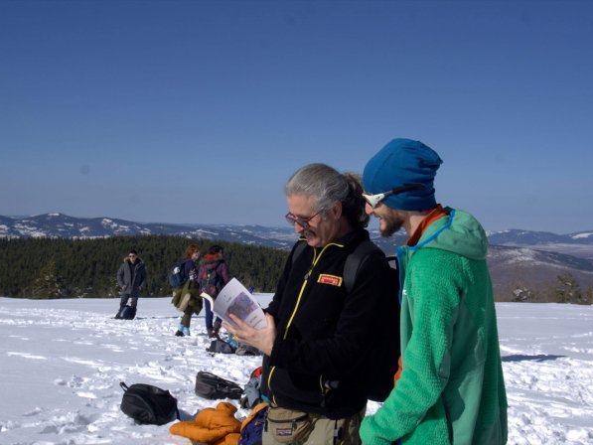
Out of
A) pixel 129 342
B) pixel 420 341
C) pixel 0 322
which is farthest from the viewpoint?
pixel 0 322

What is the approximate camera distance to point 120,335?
35.5ft

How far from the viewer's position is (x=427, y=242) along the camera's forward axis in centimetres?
170

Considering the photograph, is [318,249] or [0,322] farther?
[0,322]

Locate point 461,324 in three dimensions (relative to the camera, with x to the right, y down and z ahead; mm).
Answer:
(500, 309, 1677)

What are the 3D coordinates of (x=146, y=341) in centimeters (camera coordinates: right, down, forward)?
(-272, 216, 1001)

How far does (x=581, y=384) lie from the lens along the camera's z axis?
7665mm

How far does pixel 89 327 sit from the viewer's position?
474 inches

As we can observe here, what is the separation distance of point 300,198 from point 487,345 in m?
0.89

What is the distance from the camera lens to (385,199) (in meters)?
1.88

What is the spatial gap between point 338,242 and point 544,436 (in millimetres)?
4139

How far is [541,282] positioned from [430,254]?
32.9 meters

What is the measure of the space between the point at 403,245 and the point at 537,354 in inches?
367

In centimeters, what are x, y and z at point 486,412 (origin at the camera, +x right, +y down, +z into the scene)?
(60, 61, 176)

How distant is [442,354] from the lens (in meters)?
1.61

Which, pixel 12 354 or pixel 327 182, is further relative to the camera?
pixel 12 354

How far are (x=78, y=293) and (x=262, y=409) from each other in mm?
78405

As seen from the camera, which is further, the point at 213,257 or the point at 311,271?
the point at 213,257

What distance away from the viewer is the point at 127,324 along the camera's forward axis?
12718 mm

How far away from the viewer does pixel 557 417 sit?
5.86 m

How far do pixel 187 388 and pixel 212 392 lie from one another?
689 mm

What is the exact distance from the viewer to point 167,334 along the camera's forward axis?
1101 cm

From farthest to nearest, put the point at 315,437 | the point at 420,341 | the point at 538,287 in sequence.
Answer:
the point at 538,287 → the point at 315,437 → the point at 420,341
